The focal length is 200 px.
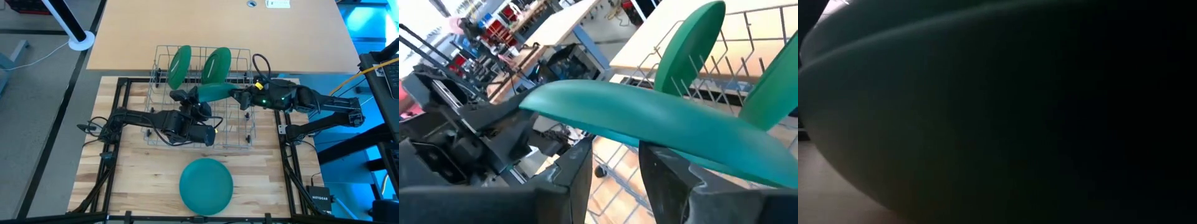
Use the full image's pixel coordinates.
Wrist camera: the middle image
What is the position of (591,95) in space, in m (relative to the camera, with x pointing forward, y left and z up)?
(0.113, 0.003, 0.008)

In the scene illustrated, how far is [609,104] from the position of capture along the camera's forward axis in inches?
4.17

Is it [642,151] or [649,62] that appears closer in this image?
[642,151]

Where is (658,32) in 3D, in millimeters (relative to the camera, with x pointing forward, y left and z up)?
(944, -286, 360)

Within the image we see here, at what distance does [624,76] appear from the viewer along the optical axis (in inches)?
35.43

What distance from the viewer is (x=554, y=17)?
290.9cm

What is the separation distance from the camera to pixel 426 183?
144mm

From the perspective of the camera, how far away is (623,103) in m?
0.104

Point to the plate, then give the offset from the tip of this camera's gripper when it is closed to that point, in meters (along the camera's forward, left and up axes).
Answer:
(648, 121), offset (-0.012, -0.014, 0.013)

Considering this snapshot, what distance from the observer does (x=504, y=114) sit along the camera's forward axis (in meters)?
0.196

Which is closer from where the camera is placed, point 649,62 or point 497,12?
point 649,62

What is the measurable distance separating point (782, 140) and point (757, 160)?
39.7cm

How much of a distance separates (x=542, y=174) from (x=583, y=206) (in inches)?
1.03

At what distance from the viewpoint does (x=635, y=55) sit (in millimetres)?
946

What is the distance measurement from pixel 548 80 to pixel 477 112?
2.629 m

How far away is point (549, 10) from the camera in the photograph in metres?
4.574

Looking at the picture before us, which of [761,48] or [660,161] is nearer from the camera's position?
[660,161]

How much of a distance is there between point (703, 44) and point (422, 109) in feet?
1.752
